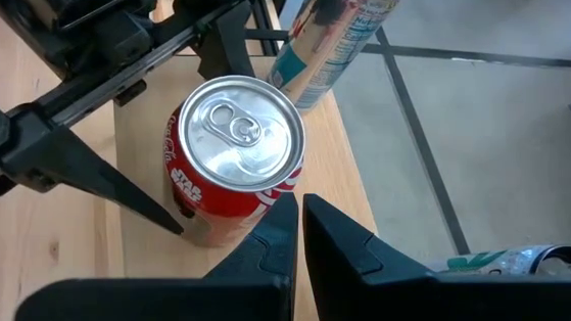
- Compute the norm of the vector from the spot at 394,259 to the spot at 43,40. Report lengths in metres. Digits only.
= 0.174
- Which of the spot at 43,40 and the spot at 394,259 is at the front, depth-wise?
= spot at 394,259
- Does the spot at 498,232 lie farther from the camera than the spot at 239,246? Yes or no?
= Yes
- which of the spot at 451,223 and the spot at 230,222 does the camera see from farther away
= spot at 451,223
- How far does the spot at 451,223 sit from the spot at 486,119? Report lengths in metres. Digits only.
= 0.768
- Estimate the real-world distance between the spot at 239,246 and the spot at 498,232. Report lengths in metres. Digits only.
= 1.937
- What's the depth of the spot at 486,119 in this frame? Report lengths in metres. Digits only.
= 1.968
